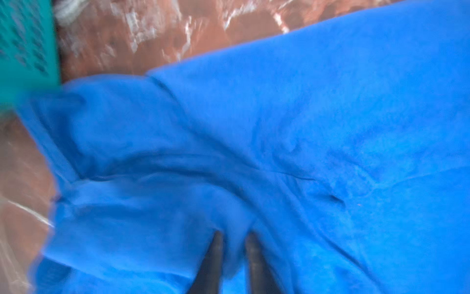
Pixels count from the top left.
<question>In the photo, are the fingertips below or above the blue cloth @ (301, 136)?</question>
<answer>below</answer>
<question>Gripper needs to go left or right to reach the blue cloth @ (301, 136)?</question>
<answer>right</answer>
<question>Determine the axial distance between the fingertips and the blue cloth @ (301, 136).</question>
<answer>39 mm</answer>
